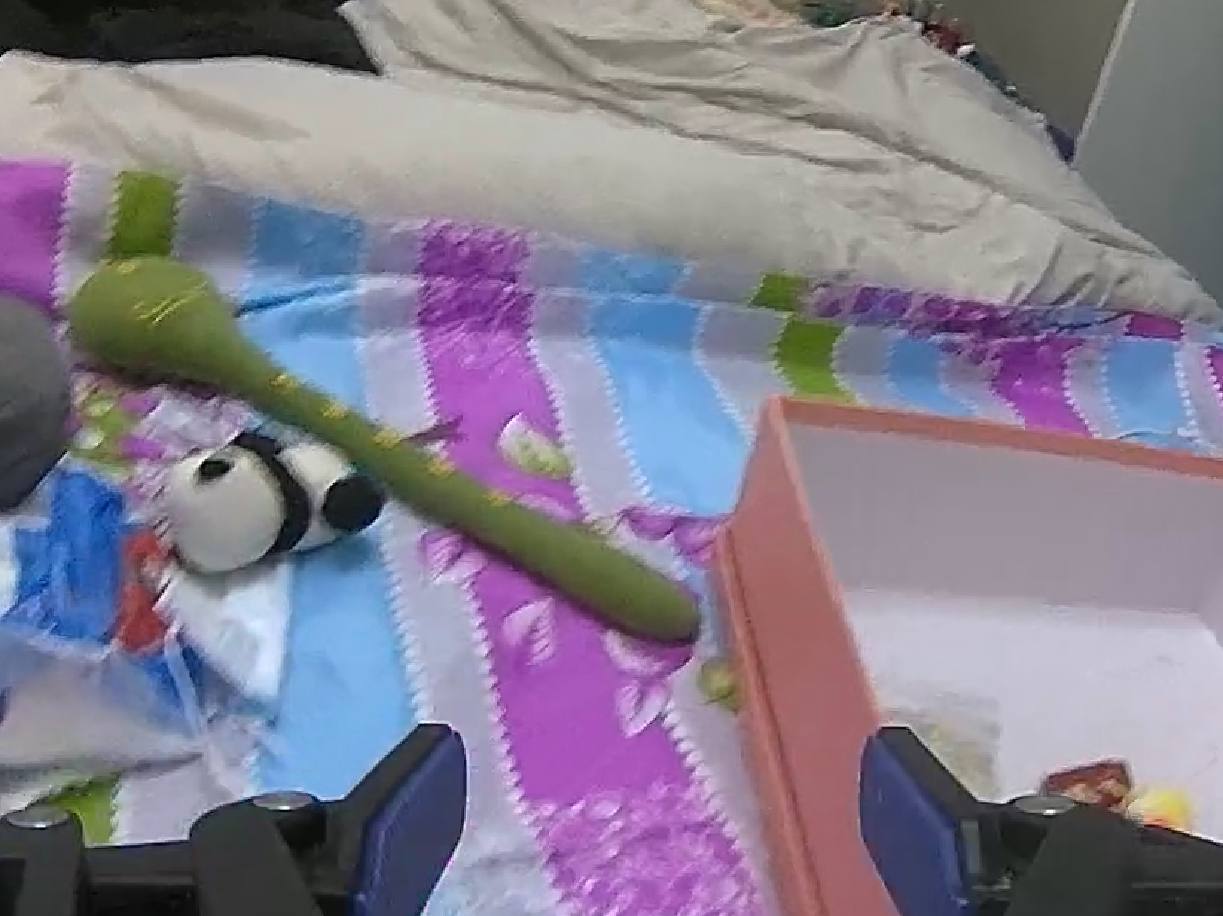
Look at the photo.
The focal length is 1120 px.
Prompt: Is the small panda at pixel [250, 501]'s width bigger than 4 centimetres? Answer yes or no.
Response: Yes

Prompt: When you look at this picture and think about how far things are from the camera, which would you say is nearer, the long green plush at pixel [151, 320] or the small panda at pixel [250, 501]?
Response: small panda

